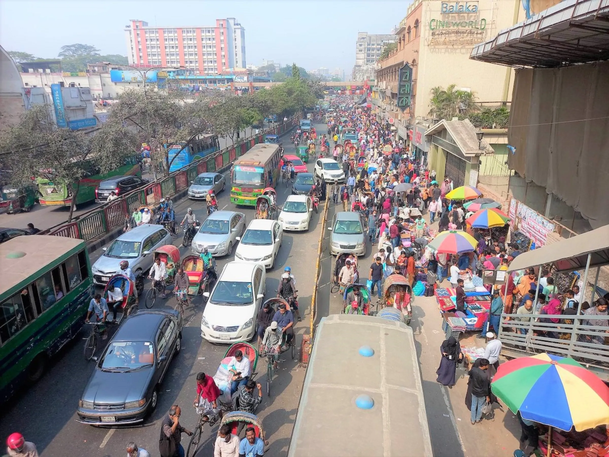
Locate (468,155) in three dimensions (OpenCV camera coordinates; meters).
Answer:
(7.79, -3.48, 20.89)

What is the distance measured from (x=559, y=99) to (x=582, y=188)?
3390mm

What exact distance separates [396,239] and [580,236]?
26.3 ft

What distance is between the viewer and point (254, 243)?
15945 mm

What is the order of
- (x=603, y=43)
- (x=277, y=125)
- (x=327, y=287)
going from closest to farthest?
(x=603, y=43), (x=327, y=287), (x=277, y=125)

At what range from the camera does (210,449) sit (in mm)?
7801

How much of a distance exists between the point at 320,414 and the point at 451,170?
2292cm

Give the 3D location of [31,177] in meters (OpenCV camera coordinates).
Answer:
(-12.02, -2.25, 19.34)

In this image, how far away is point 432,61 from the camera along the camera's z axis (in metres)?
32.8

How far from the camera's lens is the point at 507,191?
2122 cm

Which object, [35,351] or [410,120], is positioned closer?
[35,351]

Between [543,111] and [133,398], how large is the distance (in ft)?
50.4

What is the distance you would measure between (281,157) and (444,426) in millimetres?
25922

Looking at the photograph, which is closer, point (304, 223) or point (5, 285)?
point (5, 285)

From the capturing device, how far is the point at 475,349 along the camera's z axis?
10.2 meters

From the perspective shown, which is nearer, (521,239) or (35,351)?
(35,351)

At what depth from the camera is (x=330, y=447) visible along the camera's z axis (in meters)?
4.96

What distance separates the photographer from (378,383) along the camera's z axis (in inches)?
235

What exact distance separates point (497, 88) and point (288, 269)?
2757cm

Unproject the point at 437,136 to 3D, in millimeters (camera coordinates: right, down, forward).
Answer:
(8305, -5729, 27359)

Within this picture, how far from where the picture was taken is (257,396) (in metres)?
8.13

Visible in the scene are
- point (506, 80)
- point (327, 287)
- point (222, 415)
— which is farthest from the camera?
point (506, 80)

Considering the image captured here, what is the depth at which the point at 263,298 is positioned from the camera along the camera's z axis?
13164mm
